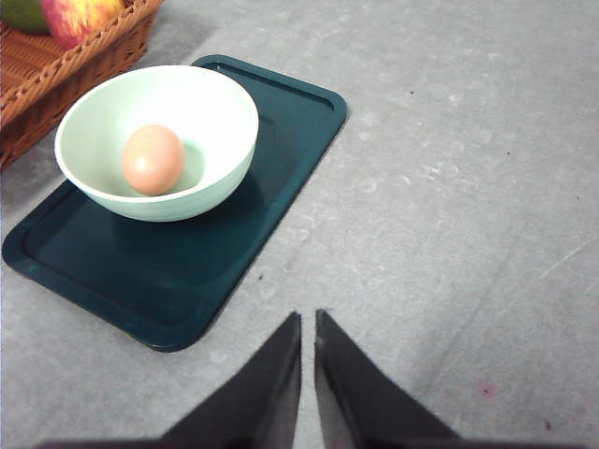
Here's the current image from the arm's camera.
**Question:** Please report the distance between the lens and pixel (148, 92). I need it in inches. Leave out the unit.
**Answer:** 13.0

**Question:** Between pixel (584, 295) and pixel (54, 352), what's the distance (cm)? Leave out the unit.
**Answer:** 35.1

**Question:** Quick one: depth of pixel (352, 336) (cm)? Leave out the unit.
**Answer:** 27.4

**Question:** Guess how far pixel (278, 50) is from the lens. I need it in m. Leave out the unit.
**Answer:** 0.447

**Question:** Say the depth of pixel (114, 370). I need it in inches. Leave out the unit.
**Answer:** 10.2

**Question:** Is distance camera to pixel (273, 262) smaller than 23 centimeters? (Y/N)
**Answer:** N.

